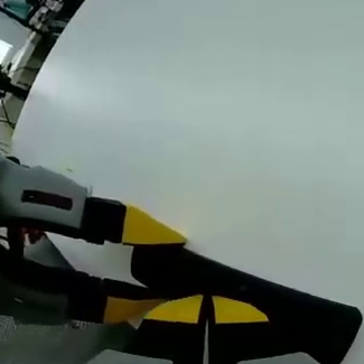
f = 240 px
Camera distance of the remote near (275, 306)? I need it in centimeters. About 10.0cm.
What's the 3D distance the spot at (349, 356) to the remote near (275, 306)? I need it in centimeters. About 6.0cm.
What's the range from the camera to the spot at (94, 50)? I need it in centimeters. About 34.2cm.
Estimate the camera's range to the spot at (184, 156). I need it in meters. About 0.174m.
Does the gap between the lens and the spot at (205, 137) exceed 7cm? Yes.
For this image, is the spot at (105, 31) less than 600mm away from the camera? Yes.
